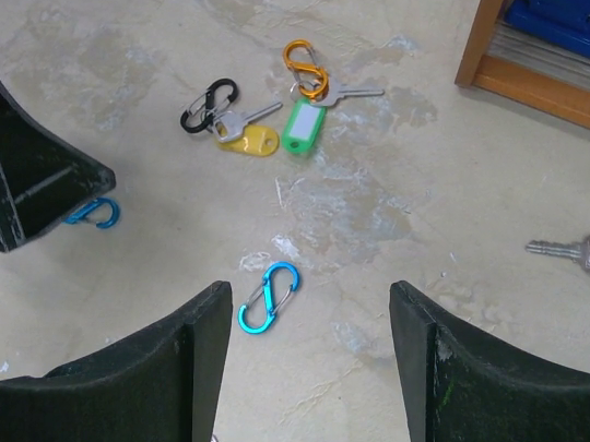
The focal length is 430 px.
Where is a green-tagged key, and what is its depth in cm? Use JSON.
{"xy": [304, 123], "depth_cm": 29.8}
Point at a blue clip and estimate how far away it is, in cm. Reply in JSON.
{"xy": [266, 287], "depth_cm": 28.1}
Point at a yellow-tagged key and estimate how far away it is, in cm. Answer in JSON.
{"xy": [258, 141], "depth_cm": 30.5}
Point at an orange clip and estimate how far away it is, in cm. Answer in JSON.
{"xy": [297, 67], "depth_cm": 31.0}
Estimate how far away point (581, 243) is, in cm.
26.3
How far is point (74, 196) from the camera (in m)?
0.246
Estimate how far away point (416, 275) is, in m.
0.274
